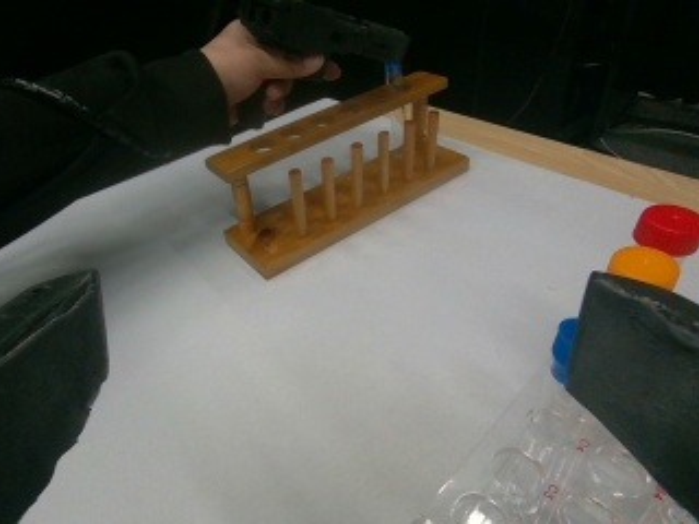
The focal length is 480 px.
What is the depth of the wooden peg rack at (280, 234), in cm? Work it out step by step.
Physical size ~ 10.2 cm
Edge pixels: (317, 114), (363, 225)
Apparent size = sqrt((363 - 317)**2 + (225 - 114)**2) = 120 px
Distance from the camera = focal length * physical size / apparent size = 480 * 10.2 / 120 = 40.8 cm
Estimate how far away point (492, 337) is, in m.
0.305
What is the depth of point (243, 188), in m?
0.374
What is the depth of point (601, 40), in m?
1.416
